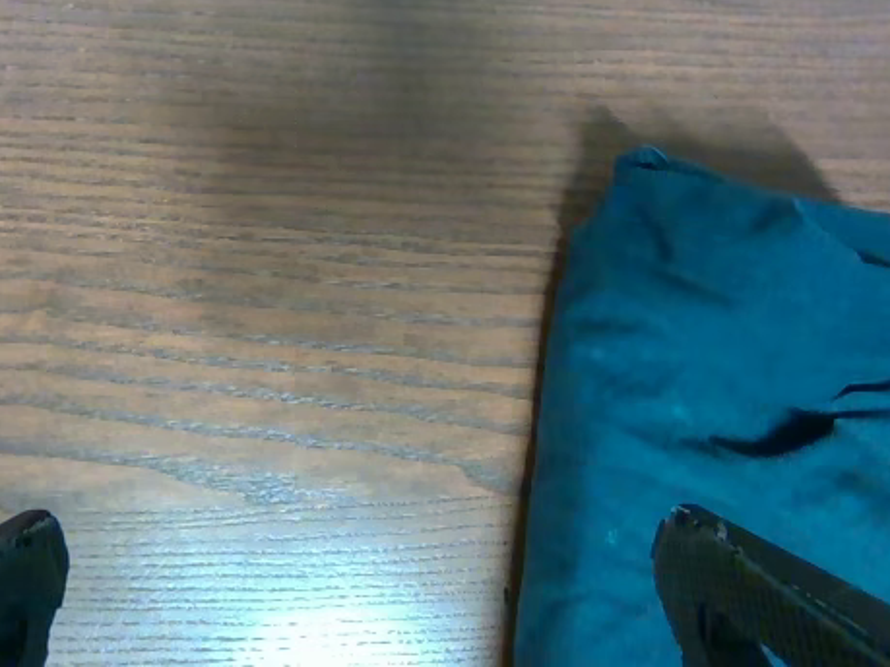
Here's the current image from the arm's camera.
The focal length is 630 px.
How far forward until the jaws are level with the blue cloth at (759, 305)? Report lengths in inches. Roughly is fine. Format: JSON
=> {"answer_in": 4}
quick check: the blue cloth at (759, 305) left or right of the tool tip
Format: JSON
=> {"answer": "right"}
